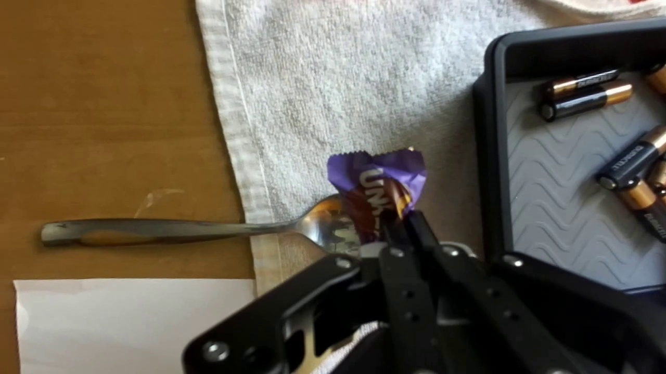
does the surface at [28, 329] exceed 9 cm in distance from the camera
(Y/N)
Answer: Y
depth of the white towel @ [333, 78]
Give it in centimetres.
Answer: It's roughly 22 cm from the lens.
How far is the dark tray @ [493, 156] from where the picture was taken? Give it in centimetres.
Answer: Roughly 19 cm.
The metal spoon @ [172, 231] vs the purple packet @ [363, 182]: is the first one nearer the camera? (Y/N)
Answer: N
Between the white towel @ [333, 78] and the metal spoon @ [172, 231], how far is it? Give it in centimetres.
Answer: That's roughly 13 cm.
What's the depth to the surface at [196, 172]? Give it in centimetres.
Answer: Its depth is about 22 cm.
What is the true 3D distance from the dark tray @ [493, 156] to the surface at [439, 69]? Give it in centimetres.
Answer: Best guess: 7 cm.
